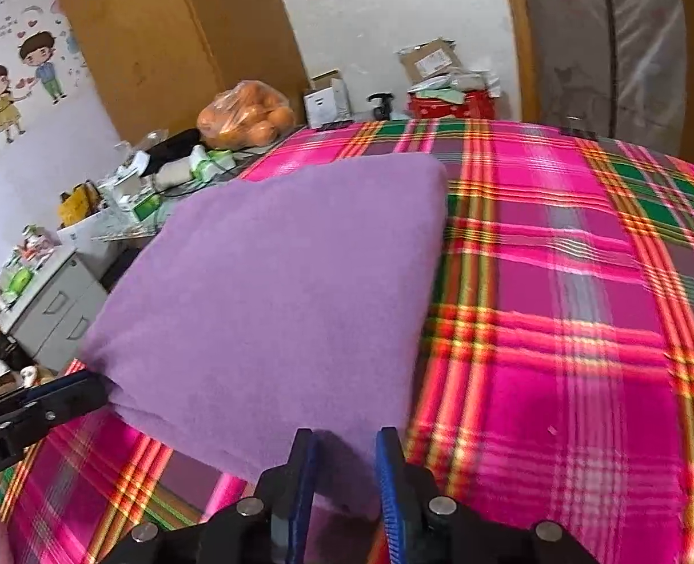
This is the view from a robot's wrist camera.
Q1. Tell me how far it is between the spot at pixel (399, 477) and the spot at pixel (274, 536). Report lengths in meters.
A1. 0.037 metres

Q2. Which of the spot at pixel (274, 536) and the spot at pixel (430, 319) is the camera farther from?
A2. the spot at pixel (430, 319)

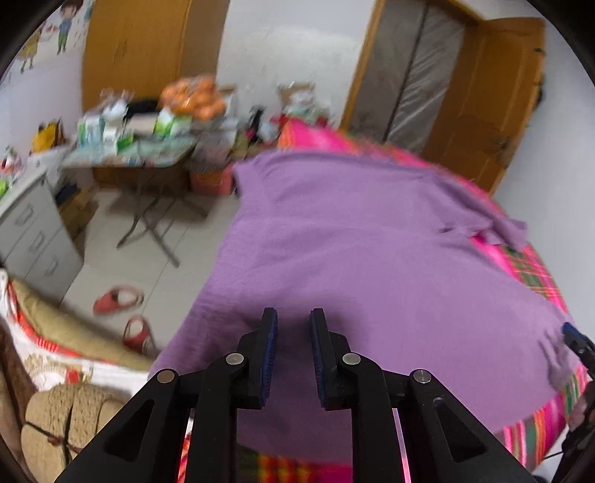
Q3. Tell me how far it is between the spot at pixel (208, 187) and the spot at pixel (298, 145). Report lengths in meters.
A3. 1.151 metres

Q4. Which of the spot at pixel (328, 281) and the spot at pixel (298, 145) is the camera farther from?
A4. the spot at pixel (298, 145)

